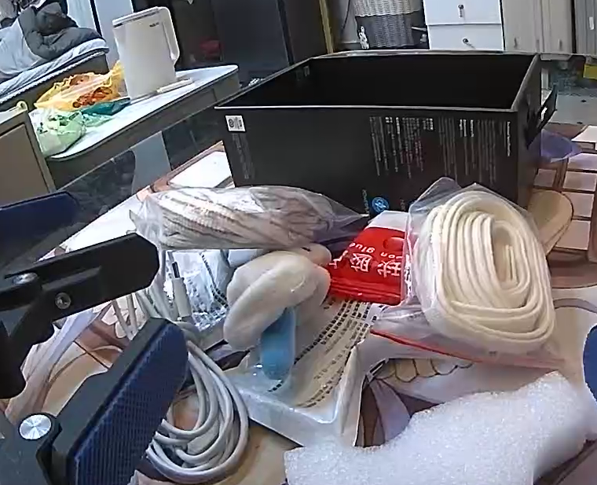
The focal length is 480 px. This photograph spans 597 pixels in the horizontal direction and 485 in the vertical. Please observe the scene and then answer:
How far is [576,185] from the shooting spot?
261mm

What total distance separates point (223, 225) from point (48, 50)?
6.766 feet

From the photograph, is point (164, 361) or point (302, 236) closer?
point (164, 361)

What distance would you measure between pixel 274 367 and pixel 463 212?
10.0 cm

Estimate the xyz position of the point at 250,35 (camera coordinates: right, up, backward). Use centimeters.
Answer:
(-28.6, 109.3, -242.3)

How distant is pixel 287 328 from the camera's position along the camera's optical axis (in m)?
0.170

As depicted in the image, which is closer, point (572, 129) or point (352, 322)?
point (352, 322)

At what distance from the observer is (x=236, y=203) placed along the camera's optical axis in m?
0.183

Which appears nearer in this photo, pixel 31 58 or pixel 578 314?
pixel 578 314

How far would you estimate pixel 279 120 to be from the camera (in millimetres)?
261

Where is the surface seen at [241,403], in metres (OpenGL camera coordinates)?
(-0.023, -0.061, -0.176)

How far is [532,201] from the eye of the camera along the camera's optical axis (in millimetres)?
258

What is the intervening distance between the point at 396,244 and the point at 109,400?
0.159 meters

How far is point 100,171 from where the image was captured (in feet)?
1.585

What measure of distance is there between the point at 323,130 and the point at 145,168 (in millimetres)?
263

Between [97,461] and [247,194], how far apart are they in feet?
0.433

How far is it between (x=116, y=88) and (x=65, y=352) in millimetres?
1227

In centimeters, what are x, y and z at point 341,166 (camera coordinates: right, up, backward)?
(2.3, 4.1, -25.6)

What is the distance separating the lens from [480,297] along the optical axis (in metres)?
0.161

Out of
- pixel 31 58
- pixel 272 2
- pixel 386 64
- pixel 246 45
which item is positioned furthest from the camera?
pixel 246 45

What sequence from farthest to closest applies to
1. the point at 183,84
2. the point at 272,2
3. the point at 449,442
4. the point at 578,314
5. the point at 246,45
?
the point at 246,45 > the point at 272,2 > the point at 183,84 > the point at 578,314 > the point at 449,442

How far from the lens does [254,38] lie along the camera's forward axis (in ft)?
7.947

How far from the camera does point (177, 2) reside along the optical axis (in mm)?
2679
